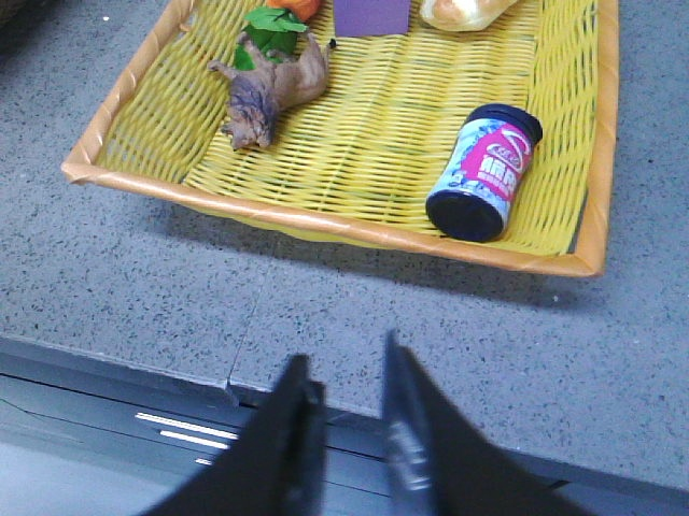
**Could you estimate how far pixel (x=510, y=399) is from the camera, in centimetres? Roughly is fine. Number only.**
29

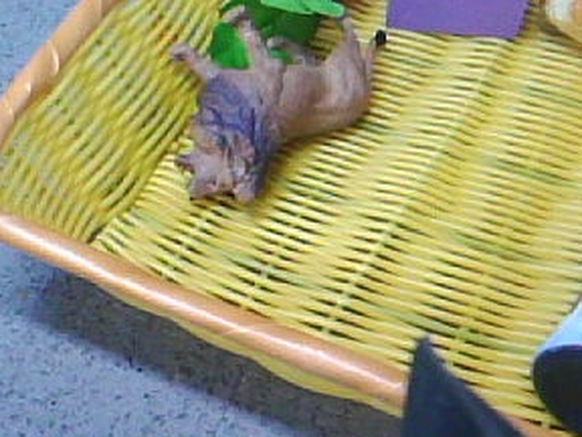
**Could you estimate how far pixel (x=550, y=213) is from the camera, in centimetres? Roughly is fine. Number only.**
41

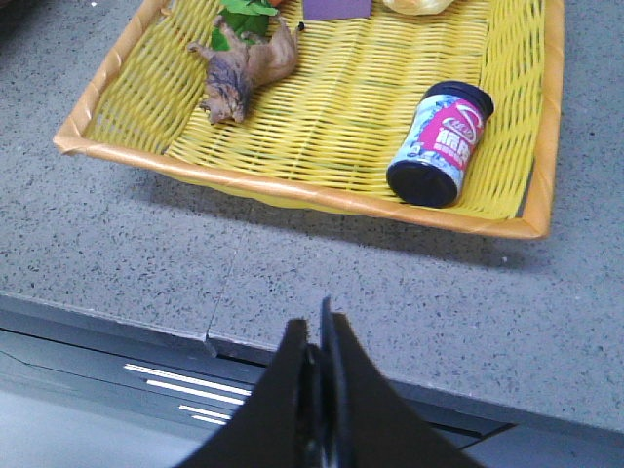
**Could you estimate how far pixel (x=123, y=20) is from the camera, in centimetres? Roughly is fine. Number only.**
45

